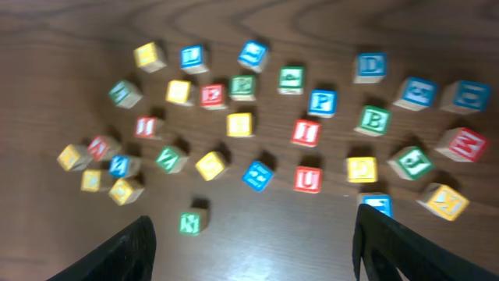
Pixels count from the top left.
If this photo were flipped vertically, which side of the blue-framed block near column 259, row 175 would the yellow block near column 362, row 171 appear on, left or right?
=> right
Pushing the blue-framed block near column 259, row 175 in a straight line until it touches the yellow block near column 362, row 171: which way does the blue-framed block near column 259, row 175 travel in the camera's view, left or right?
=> right
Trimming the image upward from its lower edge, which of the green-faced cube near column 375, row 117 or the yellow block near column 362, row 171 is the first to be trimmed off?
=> the yellow block
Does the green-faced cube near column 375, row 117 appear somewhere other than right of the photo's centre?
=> no
